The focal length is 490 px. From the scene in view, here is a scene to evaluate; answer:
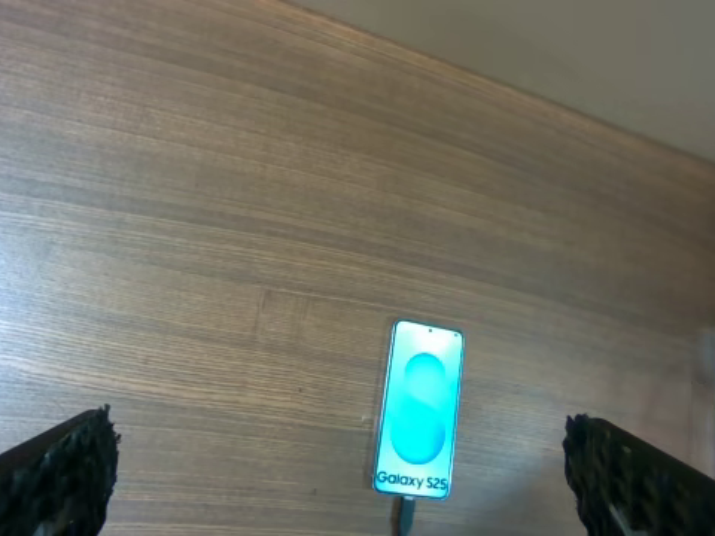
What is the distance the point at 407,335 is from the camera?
43.2 centimetres

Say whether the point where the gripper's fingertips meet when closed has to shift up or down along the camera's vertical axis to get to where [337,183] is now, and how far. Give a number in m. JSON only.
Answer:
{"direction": "up", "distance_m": 0.112}

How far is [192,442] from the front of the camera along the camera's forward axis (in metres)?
0.364

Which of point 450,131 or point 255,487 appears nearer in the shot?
point 255,487

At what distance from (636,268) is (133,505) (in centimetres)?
54.7

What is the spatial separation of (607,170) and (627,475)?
22.17 inches

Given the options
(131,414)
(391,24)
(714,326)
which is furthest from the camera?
(714,326)

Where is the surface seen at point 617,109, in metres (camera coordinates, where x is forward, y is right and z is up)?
(0.561, 0.301, 0.184)

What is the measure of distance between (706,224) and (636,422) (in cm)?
27.7

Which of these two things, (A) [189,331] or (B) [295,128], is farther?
(B) [295,128]

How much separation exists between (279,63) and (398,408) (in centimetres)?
33.7

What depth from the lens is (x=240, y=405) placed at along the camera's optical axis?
38.1 centimetres

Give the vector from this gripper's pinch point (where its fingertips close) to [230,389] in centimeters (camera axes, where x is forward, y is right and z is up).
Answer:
(28.6, -9.9, -6.2)

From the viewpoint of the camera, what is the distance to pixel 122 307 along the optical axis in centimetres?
36.9

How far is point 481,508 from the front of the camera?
428 mm

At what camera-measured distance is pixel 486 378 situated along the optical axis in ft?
1.499

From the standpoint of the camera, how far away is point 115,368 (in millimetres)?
358

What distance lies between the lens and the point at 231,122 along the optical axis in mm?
429

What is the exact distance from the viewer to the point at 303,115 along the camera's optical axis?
17.86 inches

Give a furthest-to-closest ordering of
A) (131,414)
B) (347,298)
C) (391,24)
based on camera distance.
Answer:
1. (391,24)
2. (347,298)
3. (131,414)

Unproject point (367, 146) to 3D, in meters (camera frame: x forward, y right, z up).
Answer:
(0.469, 0.009, 0.118)

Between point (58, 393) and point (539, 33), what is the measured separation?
1.709 ft

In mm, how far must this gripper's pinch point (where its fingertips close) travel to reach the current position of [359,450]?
331

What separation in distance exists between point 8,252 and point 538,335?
467mm

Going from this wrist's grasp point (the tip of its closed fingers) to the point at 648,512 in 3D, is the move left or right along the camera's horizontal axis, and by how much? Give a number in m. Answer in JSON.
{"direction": "right", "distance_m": 0.048}

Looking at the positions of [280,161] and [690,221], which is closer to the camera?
[280,161]

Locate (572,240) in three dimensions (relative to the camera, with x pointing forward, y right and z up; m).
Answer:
(0.526, 0.233, 0.030)
